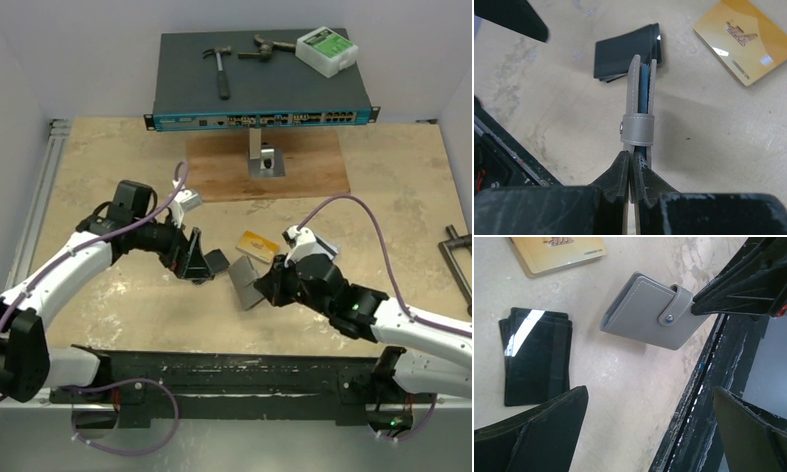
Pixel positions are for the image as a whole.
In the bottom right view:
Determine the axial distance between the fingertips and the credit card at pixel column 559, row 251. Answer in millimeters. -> 162
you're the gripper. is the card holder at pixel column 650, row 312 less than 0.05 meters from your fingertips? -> no
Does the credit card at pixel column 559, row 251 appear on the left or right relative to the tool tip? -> left
